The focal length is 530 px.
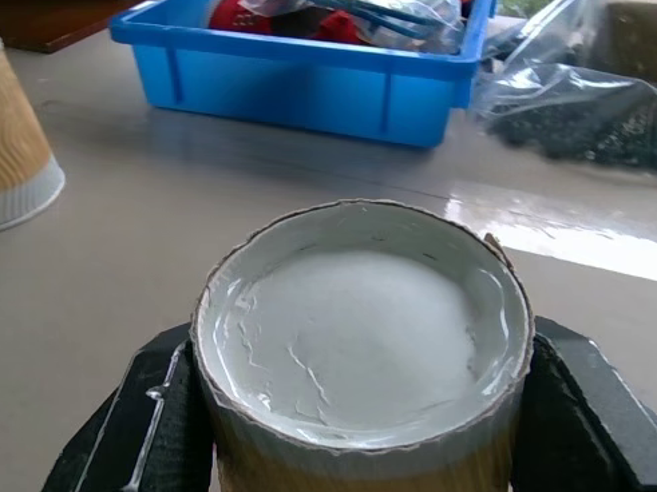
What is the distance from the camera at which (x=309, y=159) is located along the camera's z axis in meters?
0.34

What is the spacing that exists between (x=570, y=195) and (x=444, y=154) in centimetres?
7.9

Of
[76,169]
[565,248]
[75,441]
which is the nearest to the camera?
[75,441]

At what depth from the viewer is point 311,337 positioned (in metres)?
0.08

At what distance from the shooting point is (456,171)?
32.8cm

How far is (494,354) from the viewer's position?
7.7cm

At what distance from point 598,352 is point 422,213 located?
0.119 ft

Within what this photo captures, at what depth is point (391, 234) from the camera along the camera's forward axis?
9.7 cm

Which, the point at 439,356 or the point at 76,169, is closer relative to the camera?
the point at 439,356

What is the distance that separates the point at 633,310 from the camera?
0.23 metres

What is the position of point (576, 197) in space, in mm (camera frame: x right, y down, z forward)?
(140, -27, 305)

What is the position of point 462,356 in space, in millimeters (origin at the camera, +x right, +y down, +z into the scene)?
(20, 17, 79)

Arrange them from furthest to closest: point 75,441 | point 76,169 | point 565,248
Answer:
point 76,169 → point 565,248 → point 75,441

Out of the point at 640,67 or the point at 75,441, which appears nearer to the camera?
the point at 75,441

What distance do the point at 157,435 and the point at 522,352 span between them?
5.1 cm

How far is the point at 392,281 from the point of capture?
92mm

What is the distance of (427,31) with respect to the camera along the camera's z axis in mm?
355

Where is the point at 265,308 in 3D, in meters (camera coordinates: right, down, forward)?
(-0.011, 0.011, 0.088)

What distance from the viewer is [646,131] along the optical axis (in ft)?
1.08

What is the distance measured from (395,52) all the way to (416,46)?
0.213 feet

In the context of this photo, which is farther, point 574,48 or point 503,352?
point 574,48

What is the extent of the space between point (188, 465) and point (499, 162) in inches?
12.05

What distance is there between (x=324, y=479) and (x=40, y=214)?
26.6cm
